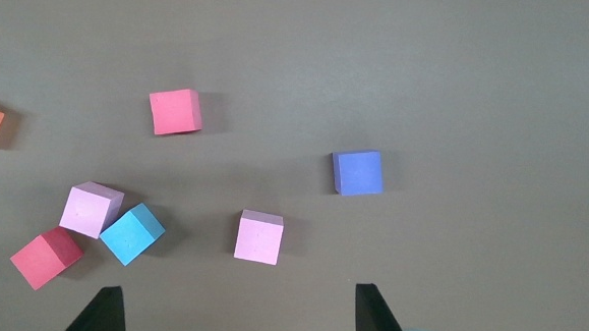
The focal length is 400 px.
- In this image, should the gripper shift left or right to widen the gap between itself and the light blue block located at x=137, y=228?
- Right
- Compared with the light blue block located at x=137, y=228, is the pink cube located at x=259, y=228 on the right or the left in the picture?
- Right
